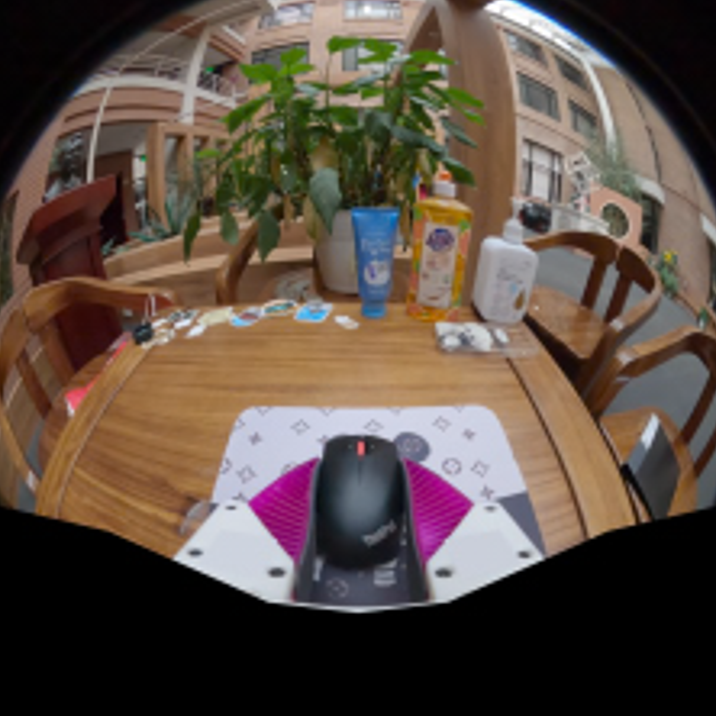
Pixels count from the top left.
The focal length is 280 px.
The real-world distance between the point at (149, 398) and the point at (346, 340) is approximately 269 mm.
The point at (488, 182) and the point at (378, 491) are 1535 mm apart.
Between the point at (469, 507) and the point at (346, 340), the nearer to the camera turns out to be the point at (469, 507).
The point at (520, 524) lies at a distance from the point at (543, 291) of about 1144 mm.
